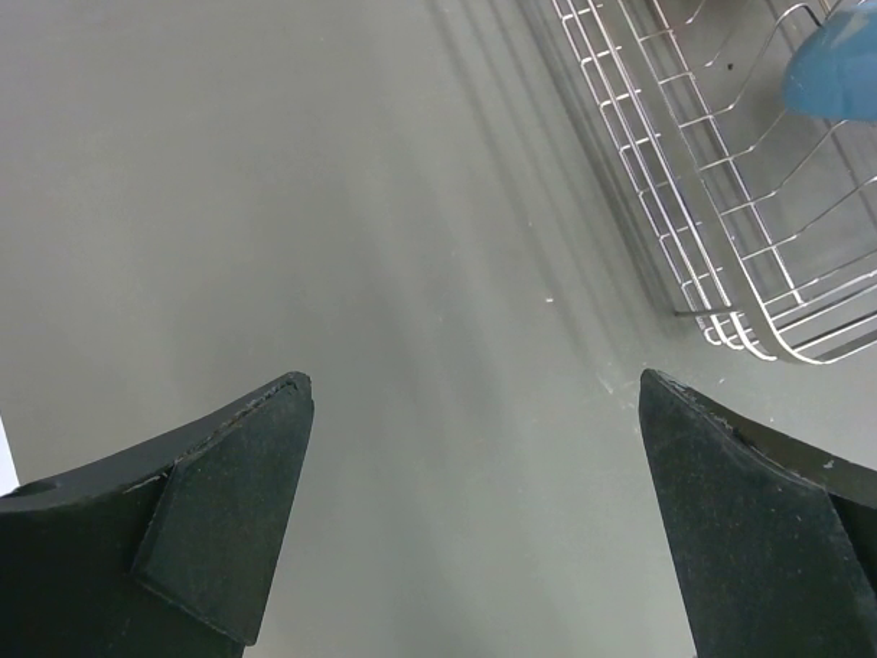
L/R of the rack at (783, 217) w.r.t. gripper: Right.
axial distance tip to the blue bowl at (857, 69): 18.7 cm.
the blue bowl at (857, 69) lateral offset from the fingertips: Right by 18.7 cm.
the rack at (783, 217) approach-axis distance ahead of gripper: 20.8 cm.
